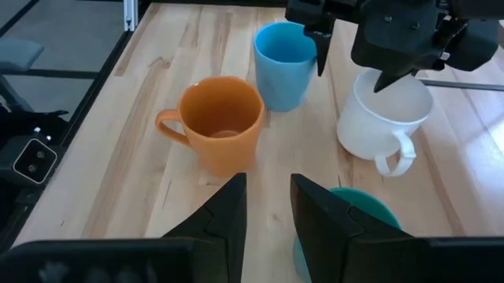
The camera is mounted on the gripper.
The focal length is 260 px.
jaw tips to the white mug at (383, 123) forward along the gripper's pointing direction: 147 millimeters
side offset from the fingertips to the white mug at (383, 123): Right 121 millimeters
